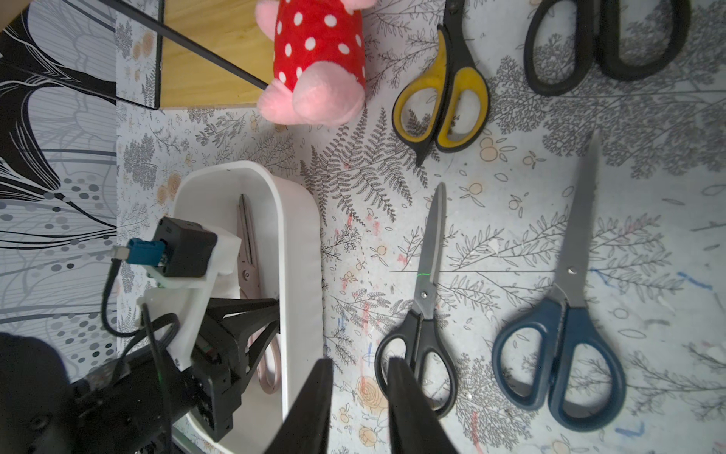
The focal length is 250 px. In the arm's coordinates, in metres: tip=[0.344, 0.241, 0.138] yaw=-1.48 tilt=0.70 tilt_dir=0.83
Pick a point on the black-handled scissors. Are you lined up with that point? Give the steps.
Black-handled scissors: pixel (417, 331)
Where the gripper would land if lowered straight down: (435, 301)
Error right in the picture ~ -0.015 m
Error up in the picture ~ -0.025 m
Picture right, in the arm's axes = (cos(yaw), sin(yaw)) = (cos(-1.48), sin(-1.48)) = (0.091, -0.996)
Picture up, in the arm's axes = (-sin(yaw), cos(yaw)) = (0.996, 0.091)
Move = error right * picture right + error up * picture up = -0.015 * (0.091, -0.996) + (-0.025) * (0.996, 0.091) = (-0.026, 0.013) m
Target = tip + move = (0.344, 0.241) + (-0.026, 0.013) = (0.318, 0.254) m
Length of the move = sqrt((-0.026)**2 + 0.013**2) = 0.029 m
Lined up (within 0.02 m)? 0.029 >= 0.02, so no
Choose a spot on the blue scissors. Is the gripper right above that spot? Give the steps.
Blue scissors: pixel (558, 317)
Where the gripper would land if lowered straight down: (435, 301)
Error right in the picture ~ 0.075 m
Error up in the picture ~ 0.000 m
Picture right, in the arm's axes = (cos(yaw), sin(yaw)) = (cos(-1.48), sin(-1.48)) = (0.091, -0.996)
Picture up, in the arm's axes = (-sin(yaw), cos(yaw)) = (0.996, 0.091)
Move = error right * picture right + error up * picture up = 0.075 * (0.091, -0.996) + 0.000 * (0.996, 0.091) = (0.007, -0.075) m
Target = tip + move = (0.344, 0.241) + (0.007, -0.075) = (0.351, 0.166) m
Length of the move = sqrt(0.007**2 + (-0.075)**2) = 0.075 m
Lined up (within 0.02 m)? 0.075 >= 0.02, so no
